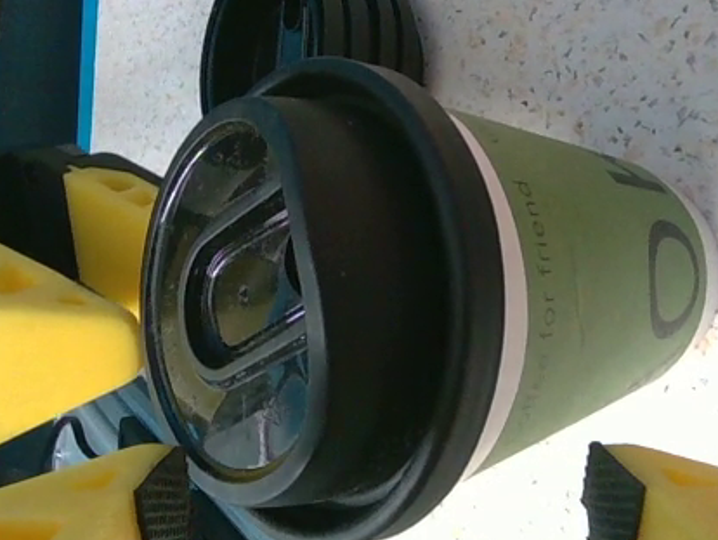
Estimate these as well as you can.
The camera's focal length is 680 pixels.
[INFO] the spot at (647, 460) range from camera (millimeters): 82
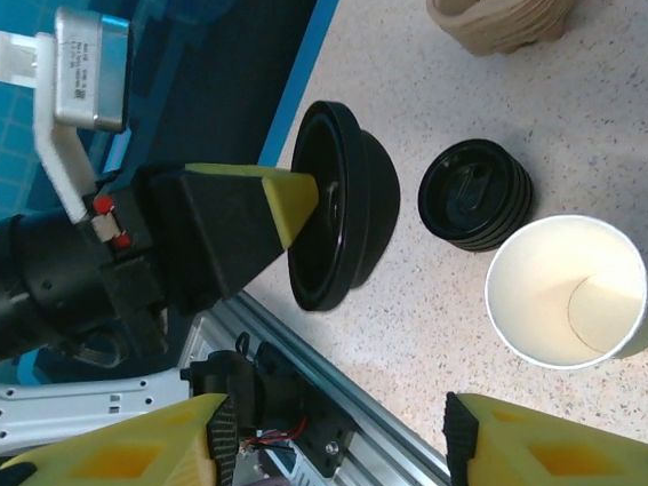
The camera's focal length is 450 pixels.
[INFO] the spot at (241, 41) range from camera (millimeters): 701
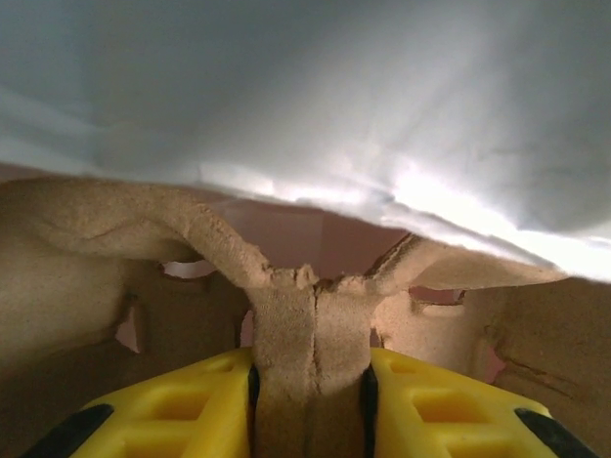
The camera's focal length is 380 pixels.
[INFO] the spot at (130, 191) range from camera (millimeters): 72
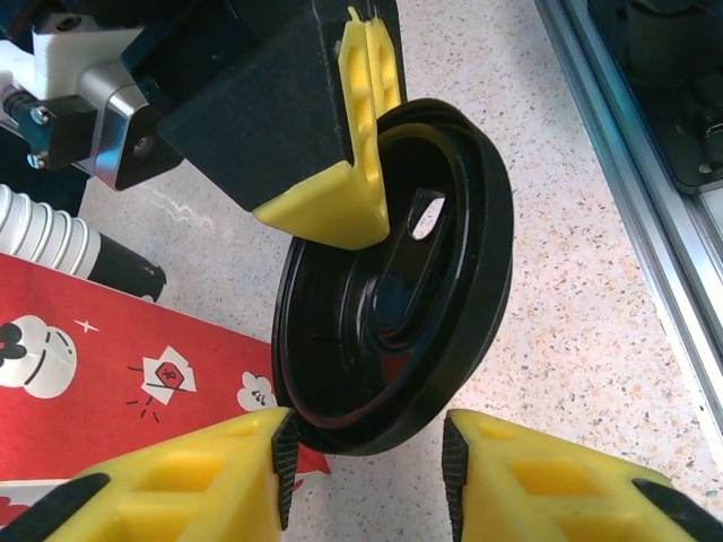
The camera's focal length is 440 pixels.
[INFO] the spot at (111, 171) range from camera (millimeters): 164
